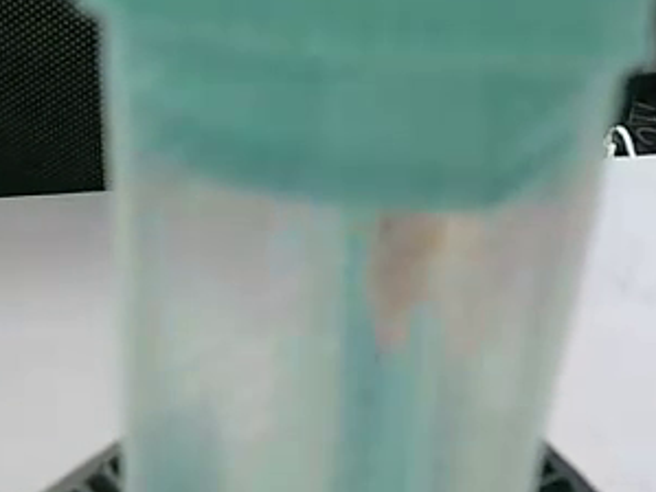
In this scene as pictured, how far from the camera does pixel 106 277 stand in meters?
0.404

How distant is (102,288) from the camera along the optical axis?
39.8 centimetres

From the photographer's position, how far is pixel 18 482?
12.08 inches

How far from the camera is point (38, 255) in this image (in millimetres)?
420

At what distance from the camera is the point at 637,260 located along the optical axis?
40.6 cm

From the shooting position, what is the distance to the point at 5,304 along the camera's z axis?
38.8 centimetres

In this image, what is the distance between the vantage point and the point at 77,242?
1.404ft

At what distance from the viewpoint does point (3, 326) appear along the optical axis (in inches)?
14.84
